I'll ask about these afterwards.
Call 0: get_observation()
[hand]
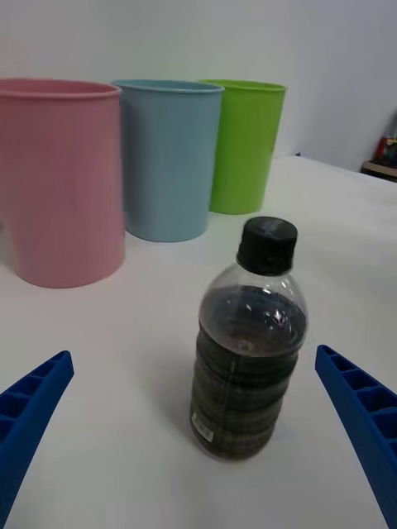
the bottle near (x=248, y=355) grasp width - 65 mm
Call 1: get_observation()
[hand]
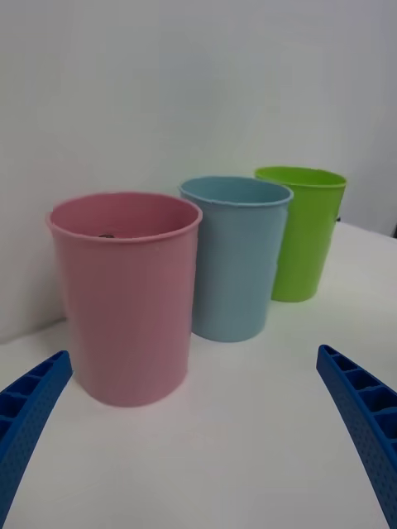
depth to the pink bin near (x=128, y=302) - 326 mm
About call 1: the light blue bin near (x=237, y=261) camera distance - 443 mm
